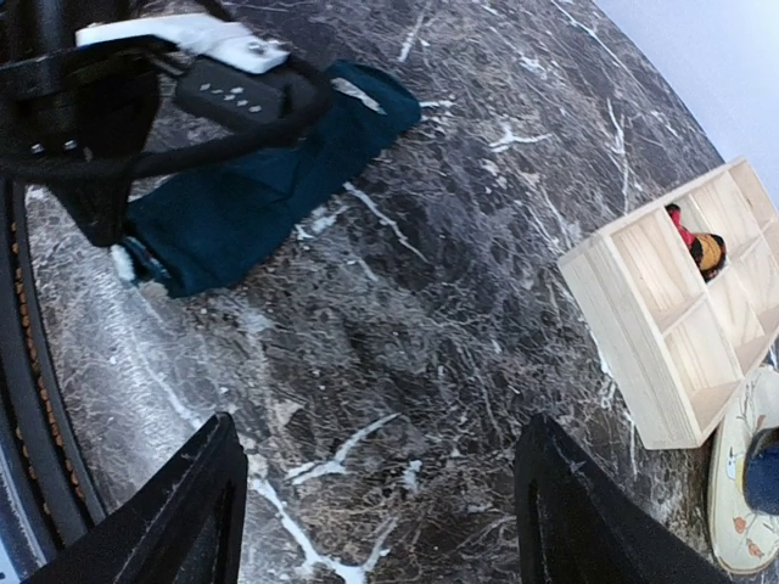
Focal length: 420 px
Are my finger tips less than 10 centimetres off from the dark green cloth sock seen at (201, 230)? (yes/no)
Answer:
No
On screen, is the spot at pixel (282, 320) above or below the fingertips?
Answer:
Above
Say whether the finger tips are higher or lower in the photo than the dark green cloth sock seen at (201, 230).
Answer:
Lower
